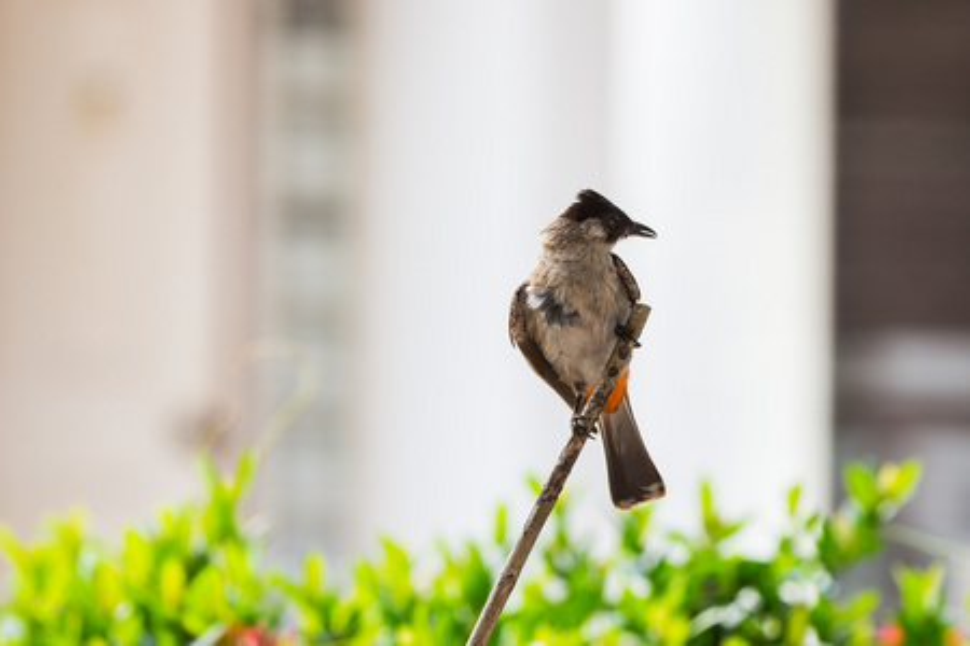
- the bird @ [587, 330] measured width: 5.9 centimetres.
